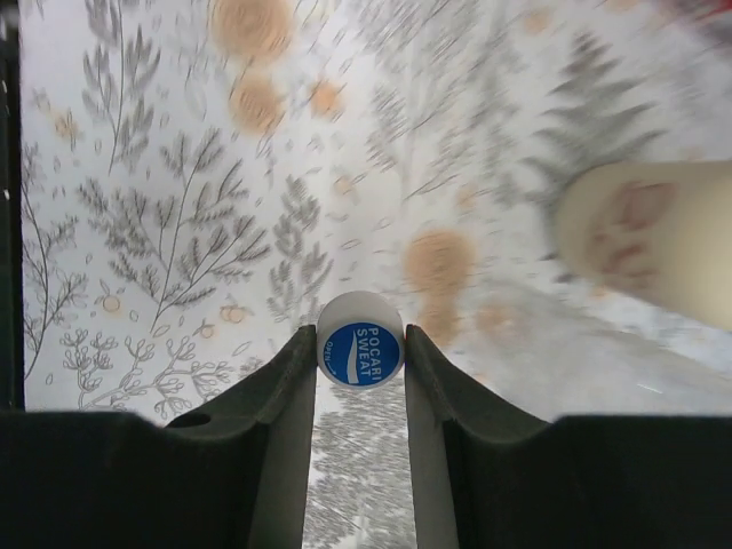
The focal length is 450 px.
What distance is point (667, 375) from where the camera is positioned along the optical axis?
0.341 metres

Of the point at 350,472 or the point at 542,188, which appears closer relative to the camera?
the point at 542,188

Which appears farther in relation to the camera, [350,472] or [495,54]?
[350,472]

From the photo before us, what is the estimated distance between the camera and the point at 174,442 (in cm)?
3.3

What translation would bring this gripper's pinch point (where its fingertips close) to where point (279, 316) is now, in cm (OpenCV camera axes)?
(-5.2, 0.3, 12.5)

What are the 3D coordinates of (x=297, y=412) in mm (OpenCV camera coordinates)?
(-12, 23, 79)

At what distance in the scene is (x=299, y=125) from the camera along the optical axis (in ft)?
0.824

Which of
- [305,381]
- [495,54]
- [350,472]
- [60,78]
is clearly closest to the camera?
[305,381]

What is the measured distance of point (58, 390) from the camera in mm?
261

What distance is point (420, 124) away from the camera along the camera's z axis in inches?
10.36

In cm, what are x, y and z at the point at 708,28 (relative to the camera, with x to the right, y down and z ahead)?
(21.0, -15.4, 27.3)

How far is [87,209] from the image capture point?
241mm

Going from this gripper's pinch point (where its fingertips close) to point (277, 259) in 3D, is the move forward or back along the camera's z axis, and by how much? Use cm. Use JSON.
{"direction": "forward", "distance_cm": 11.7}

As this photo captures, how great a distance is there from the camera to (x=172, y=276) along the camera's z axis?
0.258 metres

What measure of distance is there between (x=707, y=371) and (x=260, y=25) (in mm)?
399

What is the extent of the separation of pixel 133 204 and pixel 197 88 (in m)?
0.072

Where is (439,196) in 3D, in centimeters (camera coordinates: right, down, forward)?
(4.5, -5.1, 27.5)

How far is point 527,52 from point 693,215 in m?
0.138

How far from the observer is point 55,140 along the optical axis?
0.231 meters

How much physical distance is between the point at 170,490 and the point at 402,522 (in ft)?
0.147

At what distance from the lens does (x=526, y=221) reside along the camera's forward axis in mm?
290

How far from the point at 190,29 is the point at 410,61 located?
0.388ft

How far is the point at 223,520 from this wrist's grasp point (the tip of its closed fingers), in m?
0.112

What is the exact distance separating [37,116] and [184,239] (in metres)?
0.093

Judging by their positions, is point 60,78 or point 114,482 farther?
point 60,78

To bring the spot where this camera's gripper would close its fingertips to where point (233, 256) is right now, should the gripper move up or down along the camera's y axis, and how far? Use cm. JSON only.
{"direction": "up", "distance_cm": 3.2}

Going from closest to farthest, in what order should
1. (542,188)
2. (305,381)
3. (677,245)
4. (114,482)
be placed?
(114,482)
(305,381)
(677,245)
(542,188)
